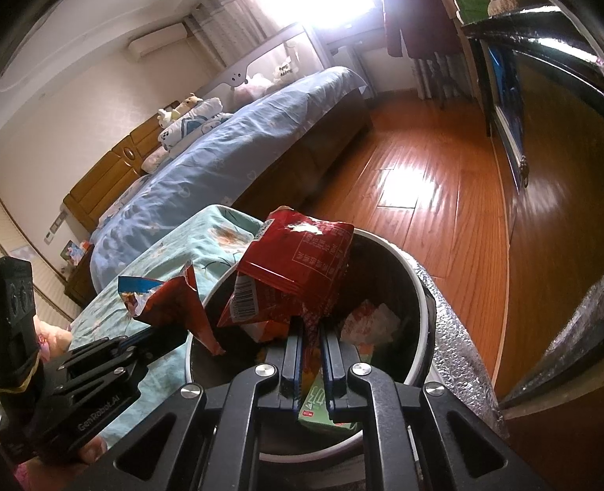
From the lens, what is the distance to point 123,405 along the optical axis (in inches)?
2.96

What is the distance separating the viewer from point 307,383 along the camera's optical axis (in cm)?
19.3

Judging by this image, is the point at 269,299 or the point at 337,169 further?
the point at 337,169

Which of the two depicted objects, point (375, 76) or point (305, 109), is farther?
point (375, 76)

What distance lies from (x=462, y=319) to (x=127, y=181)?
2844 mm

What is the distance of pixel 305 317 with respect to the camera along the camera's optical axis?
0.11 metres

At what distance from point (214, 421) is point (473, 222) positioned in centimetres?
89.2

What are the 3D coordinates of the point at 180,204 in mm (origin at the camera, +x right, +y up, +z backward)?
(-363, 127, -659)

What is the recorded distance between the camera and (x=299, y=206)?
1.14m

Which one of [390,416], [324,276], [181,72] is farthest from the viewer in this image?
[181,72]

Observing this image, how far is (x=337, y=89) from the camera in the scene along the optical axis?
1.19 metres

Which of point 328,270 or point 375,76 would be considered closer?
point 328,270

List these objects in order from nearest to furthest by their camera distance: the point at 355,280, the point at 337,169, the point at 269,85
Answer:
1. the point at 355,280
2. the point at 337,169
3. the point at 269,85

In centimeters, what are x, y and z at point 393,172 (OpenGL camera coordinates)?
(44.2, 35.8, -108.9)

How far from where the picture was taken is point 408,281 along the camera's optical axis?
16.0cm

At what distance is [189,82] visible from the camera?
2.40 m

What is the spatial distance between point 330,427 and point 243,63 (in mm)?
2368

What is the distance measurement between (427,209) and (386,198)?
19.9 cm

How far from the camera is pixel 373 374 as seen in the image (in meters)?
0.07

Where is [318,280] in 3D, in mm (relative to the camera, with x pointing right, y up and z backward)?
(8, -16, -112)

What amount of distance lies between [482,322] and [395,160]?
934 millimetres

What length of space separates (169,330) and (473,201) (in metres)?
0.98

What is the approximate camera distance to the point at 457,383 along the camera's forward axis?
265 mm
